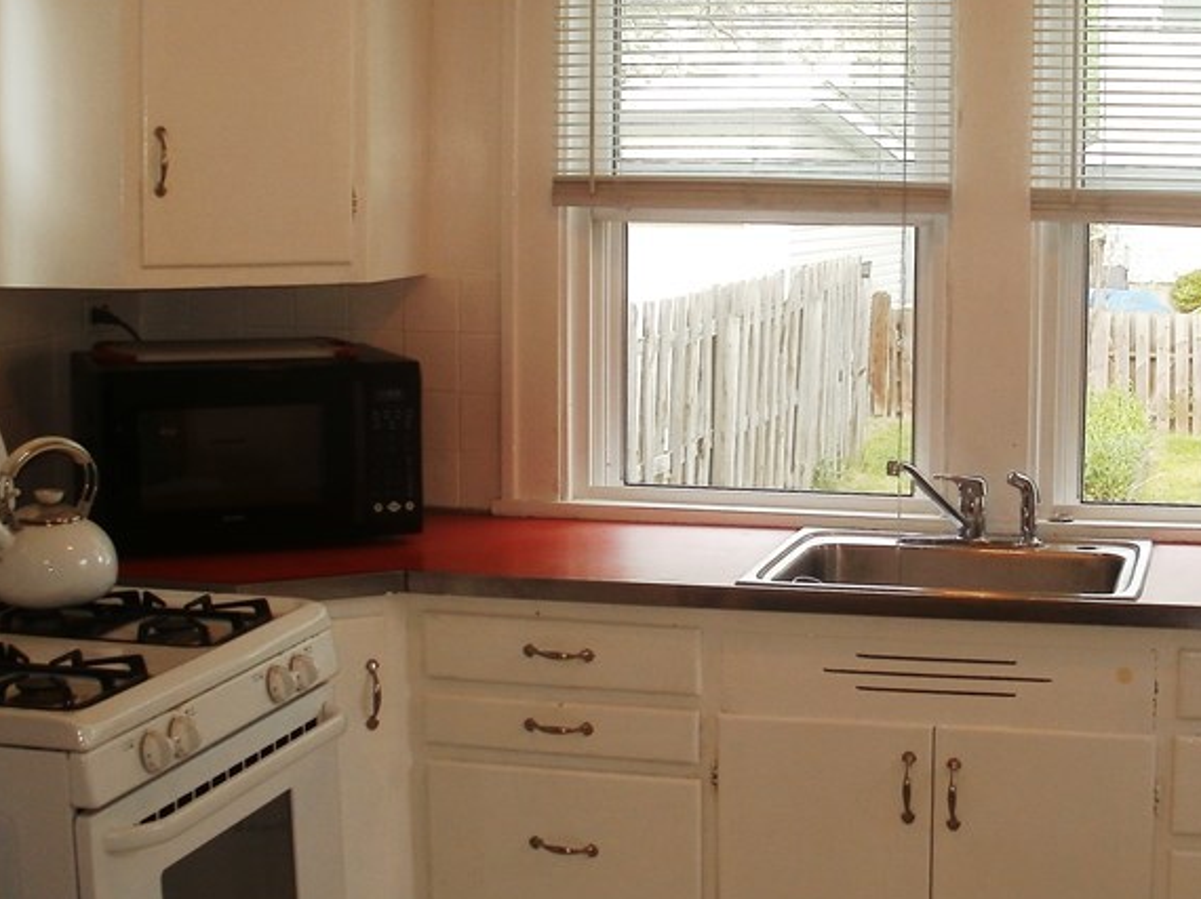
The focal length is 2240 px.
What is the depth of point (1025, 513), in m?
3.864
